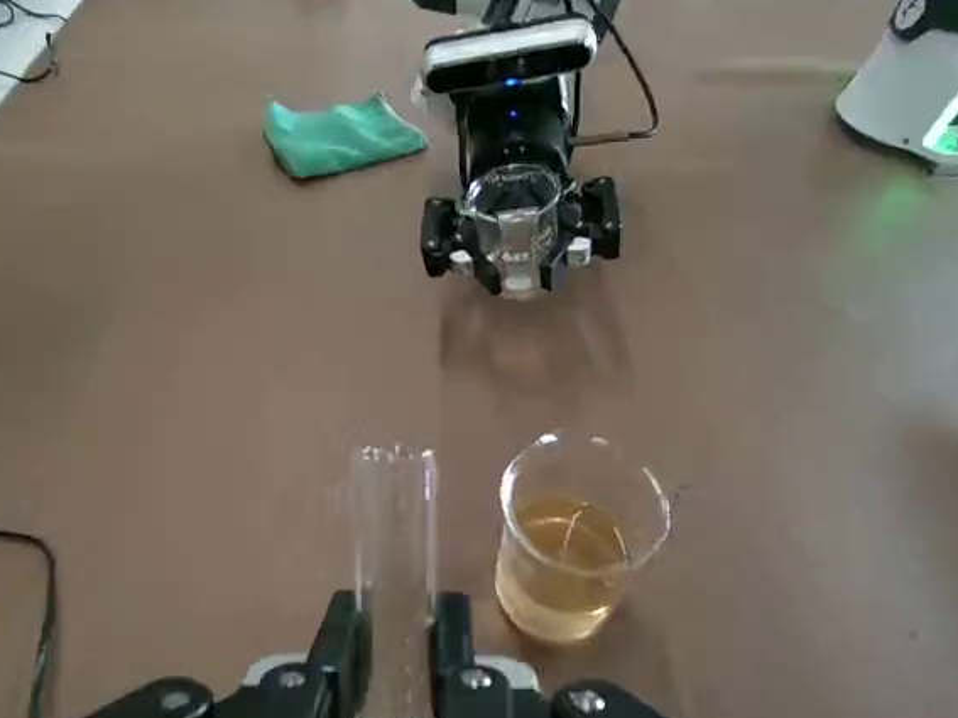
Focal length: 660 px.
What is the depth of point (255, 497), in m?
0.416
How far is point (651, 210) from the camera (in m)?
0.613
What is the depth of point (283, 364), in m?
0.486
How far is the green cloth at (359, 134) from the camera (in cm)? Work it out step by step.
Real size ≈ 15.3 cm
Endpoints: (268, 141), (416, 130)
Size in the image = √((416 - 268)² + (141 - 130)²) = 148 px
Depth = focal length · real size / size in the image = 660 · 15.3 / 148 = 68.2 cm
